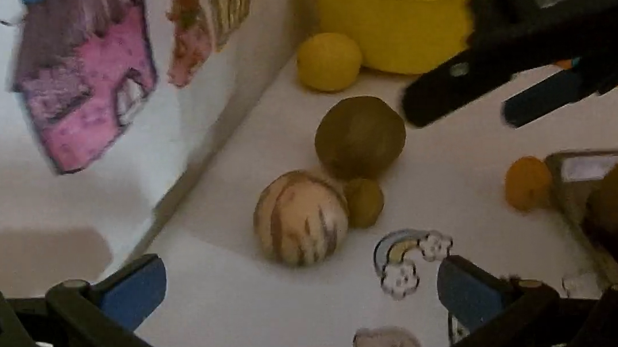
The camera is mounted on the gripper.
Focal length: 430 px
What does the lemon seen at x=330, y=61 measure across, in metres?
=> I'd say 0.064 m.
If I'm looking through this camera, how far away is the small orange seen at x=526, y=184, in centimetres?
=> Roughly 25.4 cm from the viewpoint.
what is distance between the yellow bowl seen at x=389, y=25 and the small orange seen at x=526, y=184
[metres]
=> Around 0.204 m.
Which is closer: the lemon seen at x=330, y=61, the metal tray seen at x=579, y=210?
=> The metal tray is closest.
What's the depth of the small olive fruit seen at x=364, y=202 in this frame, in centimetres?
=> Close to 24.3 cm.
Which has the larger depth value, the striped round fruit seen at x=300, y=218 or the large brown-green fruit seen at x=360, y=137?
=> The large brown-green fruit is the more distant one.
